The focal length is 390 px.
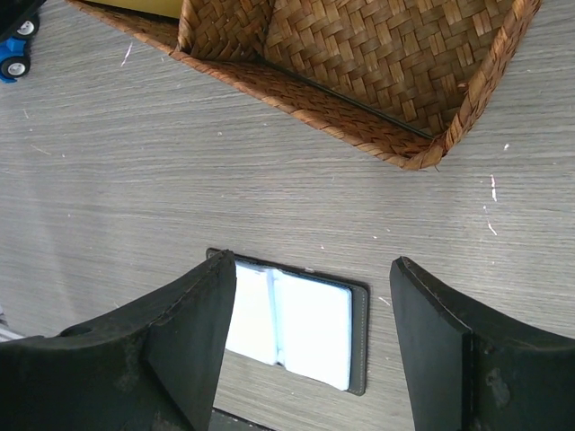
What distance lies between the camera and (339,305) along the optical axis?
0.985ft

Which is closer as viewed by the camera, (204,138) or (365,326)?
(365,326)

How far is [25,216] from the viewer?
527 mm

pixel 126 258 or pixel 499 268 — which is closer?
pixel 499 268

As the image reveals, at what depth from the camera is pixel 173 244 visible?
15.43 inches

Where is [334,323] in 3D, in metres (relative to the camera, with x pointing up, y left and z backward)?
(-0.087, -0.038, -0.309)

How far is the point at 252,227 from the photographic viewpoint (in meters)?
0.332

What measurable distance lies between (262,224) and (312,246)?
0.154 ft

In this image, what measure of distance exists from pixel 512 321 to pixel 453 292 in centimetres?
2.1

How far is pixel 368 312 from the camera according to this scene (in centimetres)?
29.7

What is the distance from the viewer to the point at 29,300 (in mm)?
605

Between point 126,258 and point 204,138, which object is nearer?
point 204,138

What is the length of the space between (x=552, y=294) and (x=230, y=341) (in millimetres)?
276

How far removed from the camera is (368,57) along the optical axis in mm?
237

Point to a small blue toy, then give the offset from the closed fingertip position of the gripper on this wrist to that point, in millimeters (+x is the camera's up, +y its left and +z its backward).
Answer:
(4, 57), offset (170, 282, -249)

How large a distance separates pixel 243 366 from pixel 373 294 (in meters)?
0.179

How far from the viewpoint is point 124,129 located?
14.81 inches

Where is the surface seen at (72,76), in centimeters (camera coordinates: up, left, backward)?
(13.4, 20.7, -39.1)
